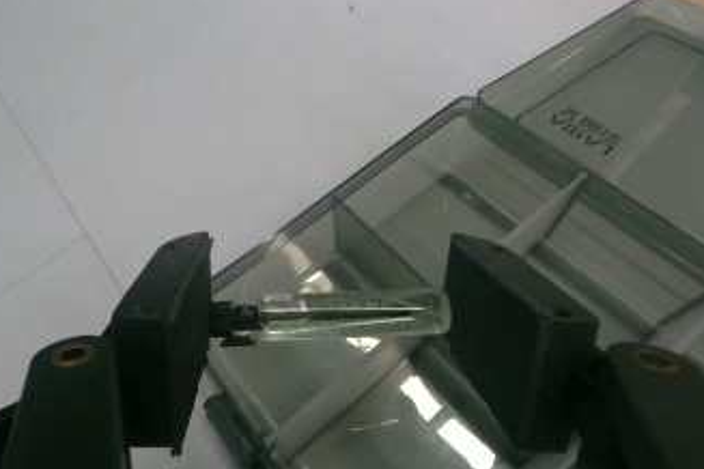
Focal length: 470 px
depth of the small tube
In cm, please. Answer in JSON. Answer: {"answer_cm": 8.4}
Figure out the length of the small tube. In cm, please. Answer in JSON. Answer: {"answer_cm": 3.9}
